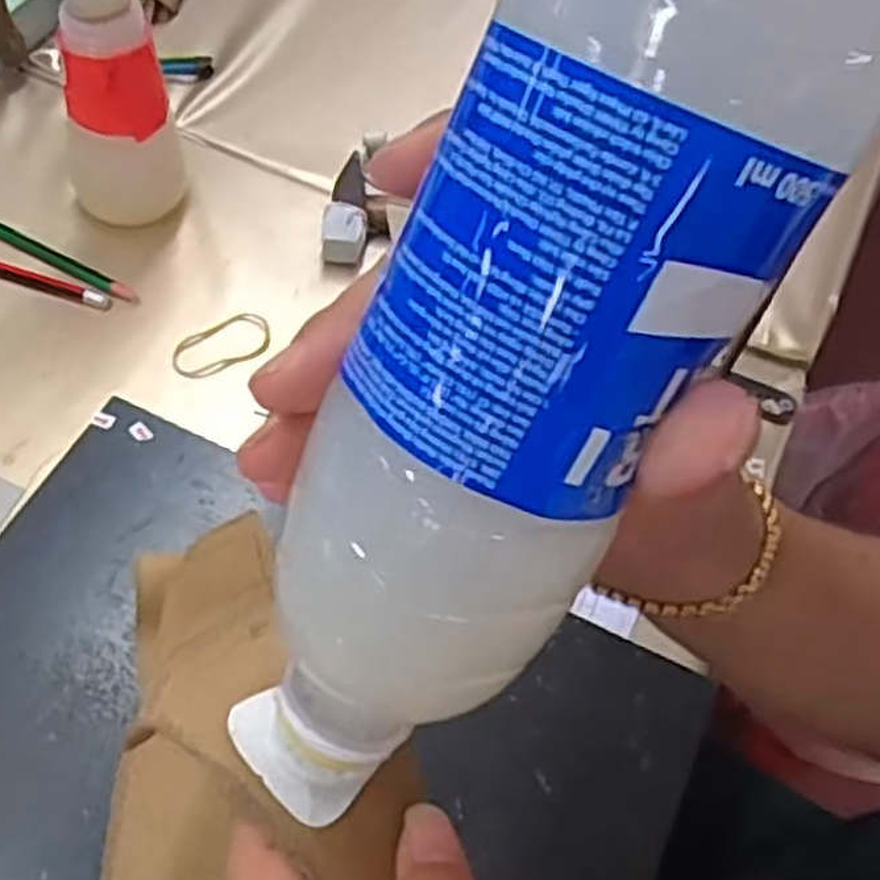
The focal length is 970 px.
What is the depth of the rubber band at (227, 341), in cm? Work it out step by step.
Edge pixels: (171, 358), (271, 333)
Real span ~ 5.5 cm
Apparent span = sqrt((271 - 171)**2 + (358 - 333)**2) = 103 px
Distance = focal length * real span / apparent span = 970 * 5.5 / 103 = 51.8 cm
